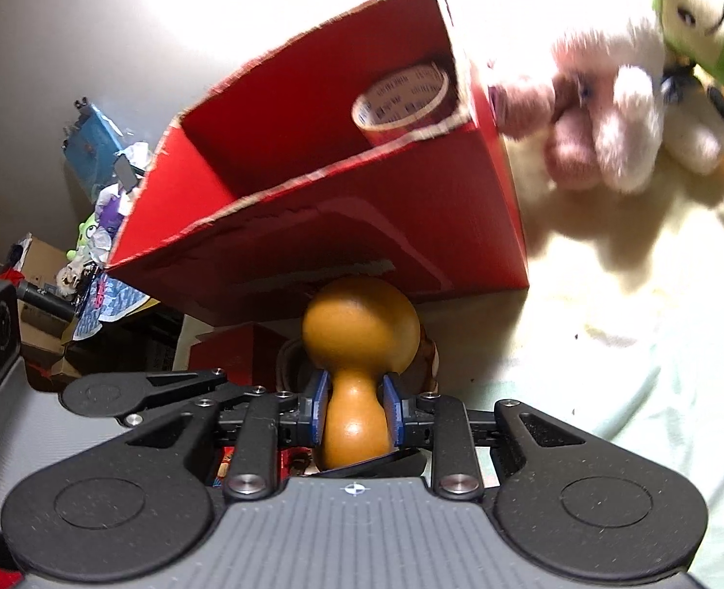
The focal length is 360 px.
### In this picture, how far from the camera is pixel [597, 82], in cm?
13.9 cm

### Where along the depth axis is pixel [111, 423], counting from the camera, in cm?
10.8 cm

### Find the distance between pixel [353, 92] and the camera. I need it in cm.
28.5 cm

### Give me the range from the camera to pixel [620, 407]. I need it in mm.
143 mm

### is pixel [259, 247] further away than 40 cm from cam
no

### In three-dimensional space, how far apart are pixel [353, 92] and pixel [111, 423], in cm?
30.1 cm

